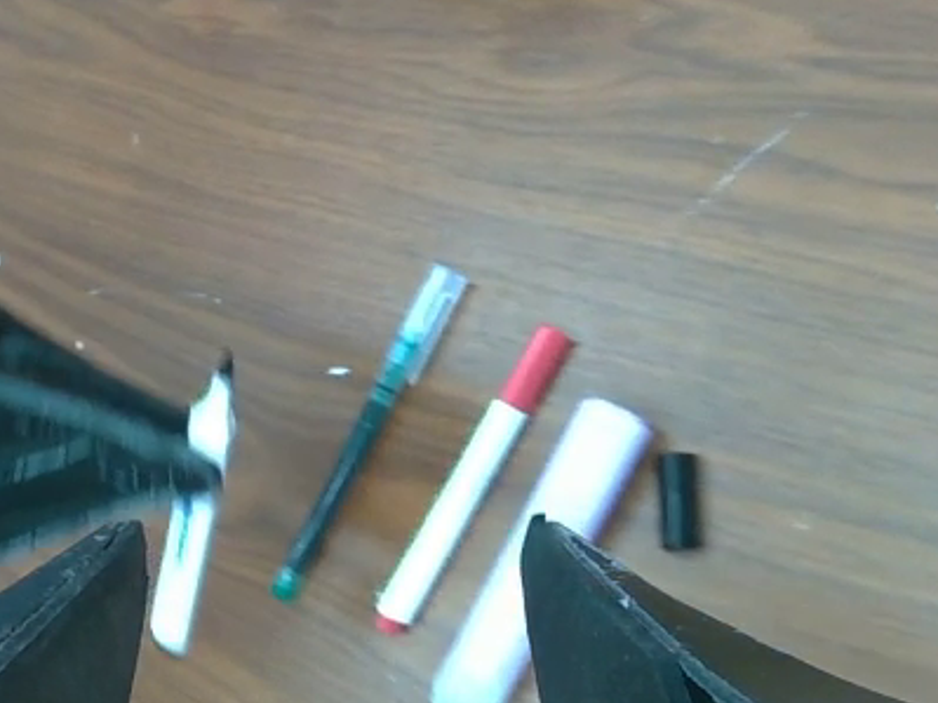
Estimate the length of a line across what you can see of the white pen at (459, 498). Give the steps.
Actual span ≈ 12.2 cm
Edges: (383, 631), (557, 330)
Span in pixels = √((557 - 383)² + (631 - 330)²) = 348 px
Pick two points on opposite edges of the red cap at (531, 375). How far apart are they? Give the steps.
Actual span ≈ 2.8 cm
Edges: (513, 405), (558, 333)
Span in pixels = √((558 - 513)² + (405 - 333)²) = 85 px
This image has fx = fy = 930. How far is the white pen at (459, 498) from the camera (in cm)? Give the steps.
Distance from the camera = focal length · actual span / span in pixels = 930 · 12.2 / 348 = 32.6 cm
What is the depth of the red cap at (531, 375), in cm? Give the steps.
Distance from the camera = focal length · actual span / span in pixels = 930 · 2.8 / 85 = 30.6 cm
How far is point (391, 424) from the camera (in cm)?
35.2
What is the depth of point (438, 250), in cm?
35.1
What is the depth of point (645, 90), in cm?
31.6
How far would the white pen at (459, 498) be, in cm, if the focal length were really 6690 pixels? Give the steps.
Distance from the camera = focal length · actual span / span in pixels = 6690 · 12.2 / 348 = 234.5 cm
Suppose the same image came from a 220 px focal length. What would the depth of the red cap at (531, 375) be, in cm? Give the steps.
Distance from the camera = focal length · actual span / span in pixels = 220 · 2.8 / 85 = 7.2 cm
